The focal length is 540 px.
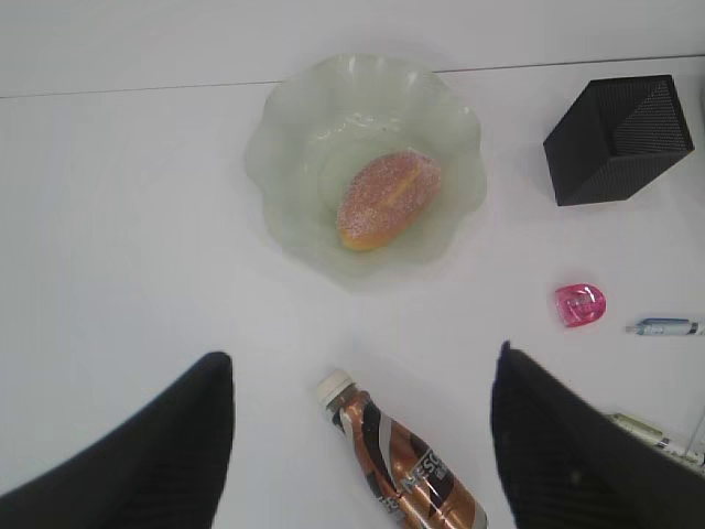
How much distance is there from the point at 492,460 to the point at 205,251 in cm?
31.7

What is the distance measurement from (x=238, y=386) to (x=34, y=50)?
41.2cm

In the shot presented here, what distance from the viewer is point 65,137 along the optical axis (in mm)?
543

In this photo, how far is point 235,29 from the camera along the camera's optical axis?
58.5cm

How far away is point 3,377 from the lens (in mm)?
476

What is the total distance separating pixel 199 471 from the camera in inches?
3.82

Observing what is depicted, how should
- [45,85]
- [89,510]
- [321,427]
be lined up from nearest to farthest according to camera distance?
[89,510] → [321,427] → [45,85]

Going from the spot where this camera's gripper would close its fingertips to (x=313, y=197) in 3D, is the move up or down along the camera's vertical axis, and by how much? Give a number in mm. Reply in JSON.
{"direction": "up", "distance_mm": 78}

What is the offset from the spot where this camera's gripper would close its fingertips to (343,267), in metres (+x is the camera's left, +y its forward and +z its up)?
(0.011, 0.360, 0.013)

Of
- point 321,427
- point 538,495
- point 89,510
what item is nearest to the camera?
point 89,510

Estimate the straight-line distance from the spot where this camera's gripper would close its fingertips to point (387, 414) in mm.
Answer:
373

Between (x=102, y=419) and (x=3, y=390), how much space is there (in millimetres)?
91

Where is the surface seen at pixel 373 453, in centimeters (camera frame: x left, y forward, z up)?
(-1.6, 41.9, -16.0)

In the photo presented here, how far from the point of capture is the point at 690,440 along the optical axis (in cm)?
47.4

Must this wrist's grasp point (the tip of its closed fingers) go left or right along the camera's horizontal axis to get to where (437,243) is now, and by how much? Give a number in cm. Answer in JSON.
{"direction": "right", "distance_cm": 7.2}

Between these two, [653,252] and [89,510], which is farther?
[653,252]

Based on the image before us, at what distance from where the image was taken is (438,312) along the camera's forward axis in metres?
0.50

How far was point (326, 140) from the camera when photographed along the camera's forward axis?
544 millimetres

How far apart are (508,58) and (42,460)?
583 mm

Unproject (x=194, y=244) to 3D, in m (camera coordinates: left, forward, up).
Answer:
(0.151, 0.515, 0.002)

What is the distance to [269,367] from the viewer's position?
1.586 ft

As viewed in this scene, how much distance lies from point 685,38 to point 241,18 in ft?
1.59

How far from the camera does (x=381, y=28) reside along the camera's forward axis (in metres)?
0.59

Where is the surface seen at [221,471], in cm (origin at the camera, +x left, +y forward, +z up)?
(2.7, 11.1, -4.6)

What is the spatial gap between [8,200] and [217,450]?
52.2 cm

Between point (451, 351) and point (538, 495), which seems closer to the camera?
point (538, 495)
